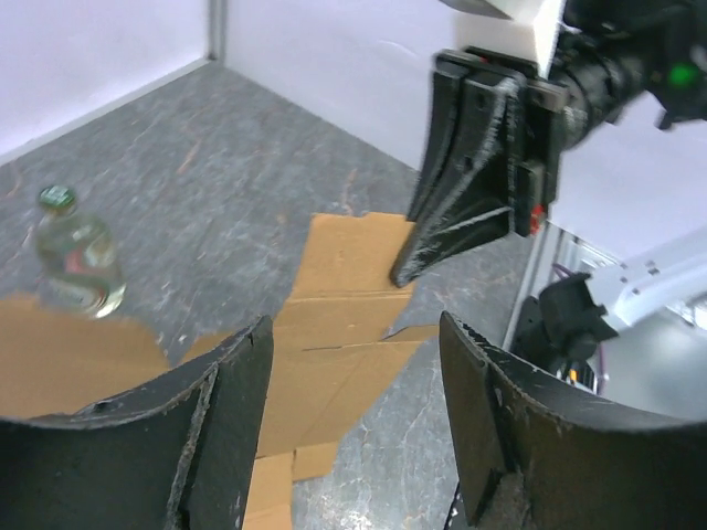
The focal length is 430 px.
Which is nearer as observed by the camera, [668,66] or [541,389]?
[541,389]

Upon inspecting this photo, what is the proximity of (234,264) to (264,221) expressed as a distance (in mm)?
90

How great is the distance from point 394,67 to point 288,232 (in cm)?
35.6

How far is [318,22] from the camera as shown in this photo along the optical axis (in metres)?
0.754

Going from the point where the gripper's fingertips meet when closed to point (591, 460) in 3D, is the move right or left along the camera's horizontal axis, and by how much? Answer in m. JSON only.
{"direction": "right", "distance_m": 0.030}

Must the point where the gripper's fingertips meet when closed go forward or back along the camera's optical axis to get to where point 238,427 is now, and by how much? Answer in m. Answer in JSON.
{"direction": "back", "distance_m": 0.044}

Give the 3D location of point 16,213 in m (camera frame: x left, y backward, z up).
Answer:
(0.427, -0.532, 0.065)

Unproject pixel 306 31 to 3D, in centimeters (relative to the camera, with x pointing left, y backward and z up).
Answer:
(9.7, -77.3, 42.2)

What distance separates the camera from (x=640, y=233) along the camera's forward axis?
0.753 metres

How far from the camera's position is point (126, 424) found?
57 mm

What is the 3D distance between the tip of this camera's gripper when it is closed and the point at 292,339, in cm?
11.9

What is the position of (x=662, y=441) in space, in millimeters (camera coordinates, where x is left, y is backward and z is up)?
(-29, -41, -17)

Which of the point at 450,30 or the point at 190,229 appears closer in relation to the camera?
the point at 190,229

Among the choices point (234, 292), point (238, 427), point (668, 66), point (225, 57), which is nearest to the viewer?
point (238, 427)

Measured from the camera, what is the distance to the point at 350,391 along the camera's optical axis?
13.52 inches

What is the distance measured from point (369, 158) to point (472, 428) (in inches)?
28.49

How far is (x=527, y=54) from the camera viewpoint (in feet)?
0.675

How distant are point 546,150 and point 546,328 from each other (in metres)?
0.369

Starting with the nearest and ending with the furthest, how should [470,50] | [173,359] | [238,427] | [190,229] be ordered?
[238,427], [470,50], [173,359], [190,229]

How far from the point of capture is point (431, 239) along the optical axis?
0.809 feet

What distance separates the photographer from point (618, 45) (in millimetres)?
245

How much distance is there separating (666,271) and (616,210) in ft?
1.116

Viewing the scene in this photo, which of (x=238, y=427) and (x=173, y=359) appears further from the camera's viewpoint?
(x=173, y=359)

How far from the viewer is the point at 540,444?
62 millimetres

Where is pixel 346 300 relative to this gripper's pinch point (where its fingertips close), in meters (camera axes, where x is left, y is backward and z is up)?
(0.006, -0.100, -0.001)

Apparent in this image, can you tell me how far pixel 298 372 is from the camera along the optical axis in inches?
11.67

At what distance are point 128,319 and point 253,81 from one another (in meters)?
0.549
